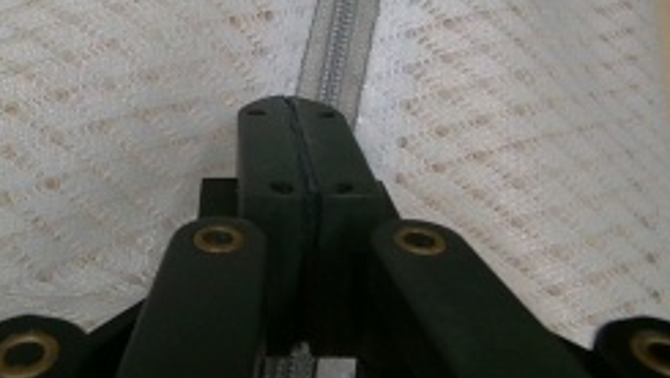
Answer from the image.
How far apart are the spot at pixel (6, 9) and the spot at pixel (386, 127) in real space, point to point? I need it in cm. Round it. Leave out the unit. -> 8
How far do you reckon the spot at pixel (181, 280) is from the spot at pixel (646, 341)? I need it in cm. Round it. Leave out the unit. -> 5
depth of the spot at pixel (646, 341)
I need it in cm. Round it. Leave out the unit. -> 6
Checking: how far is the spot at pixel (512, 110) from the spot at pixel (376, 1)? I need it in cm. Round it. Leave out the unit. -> 3
